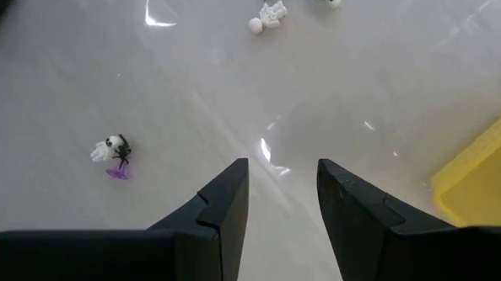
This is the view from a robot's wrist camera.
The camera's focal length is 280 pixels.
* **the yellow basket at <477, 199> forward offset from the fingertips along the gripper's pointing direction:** 7.8 cm
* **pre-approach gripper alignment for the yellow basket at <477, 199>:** 15.1 cm to the right / 6.6 cm down
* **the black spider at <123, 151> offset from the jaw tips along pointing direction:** 14.9 cm
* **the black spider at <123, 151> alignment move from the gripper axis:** 14.9 cm to the left / 5.9 cm down
